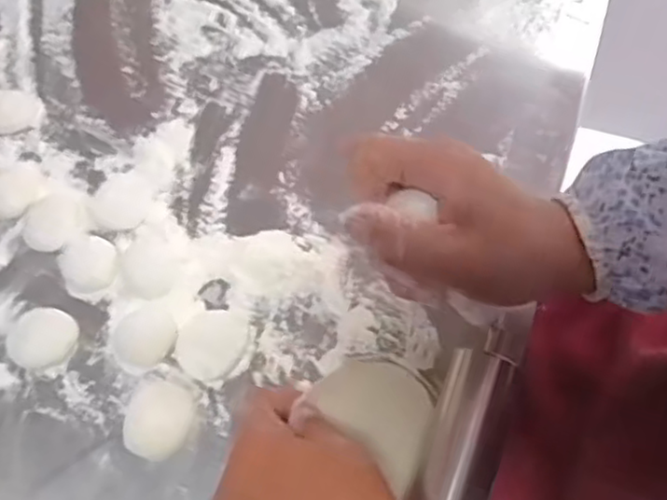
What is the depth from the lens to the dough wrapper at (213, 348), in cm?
38.9
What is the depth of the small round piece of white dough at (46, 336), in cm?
39.5
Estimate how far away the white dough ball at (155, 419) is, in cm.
36.7
